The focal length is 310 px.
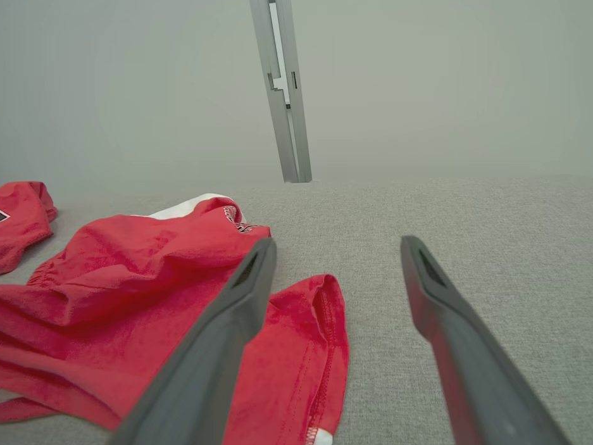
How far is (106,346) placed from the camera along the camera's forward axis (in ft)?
0.78

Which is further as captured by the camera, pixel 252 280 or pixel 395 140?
pixel 395 140

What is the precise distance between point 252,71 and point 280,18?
12.3 cm

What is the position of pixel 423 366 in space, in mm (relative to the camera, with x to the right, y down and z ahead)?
(86, 97, 204)

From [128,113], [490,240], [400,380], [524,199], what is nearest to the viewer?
[400,380]

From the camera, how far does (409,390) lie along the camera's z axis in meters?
0.19

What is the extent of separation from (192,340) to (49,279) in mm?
265

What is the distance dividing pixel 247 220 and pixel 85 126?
716mm

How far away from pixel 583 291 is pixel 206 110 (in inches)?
30.46

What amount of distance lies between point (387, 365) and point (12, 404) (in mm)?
261

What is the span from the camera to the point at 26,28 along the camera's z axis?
75.2 centimetres

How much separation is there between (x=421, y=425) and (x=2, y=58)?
1145 millimetres

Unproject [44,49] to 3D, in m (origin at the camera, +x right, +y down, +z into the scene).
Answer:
(-0.597, -0.410, 0.770)

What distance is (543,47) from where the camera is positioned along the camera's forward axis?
0.56m

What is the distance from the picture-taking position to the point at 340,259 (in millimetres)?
303

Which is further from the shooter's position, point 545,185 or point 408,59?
point 408,59

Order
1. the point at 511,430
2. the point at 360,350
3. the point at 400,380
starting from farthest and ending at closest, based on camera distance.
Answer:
the point at 360,350, the point at 400,380, the point at 511,430

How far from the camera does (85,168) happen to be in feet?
3.04

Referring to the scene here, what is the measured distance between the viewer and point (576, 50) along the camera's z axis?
1.797ft

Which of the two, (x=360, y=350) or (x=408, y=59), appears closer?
(x=360, y=350)

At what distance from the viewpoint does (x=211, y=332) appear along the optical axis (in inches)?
2.86

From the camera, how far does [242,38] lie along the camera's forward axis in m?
0.67

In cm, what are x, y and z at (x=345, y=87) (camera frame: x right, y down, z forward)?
(11.0, -29.7, 67.9)
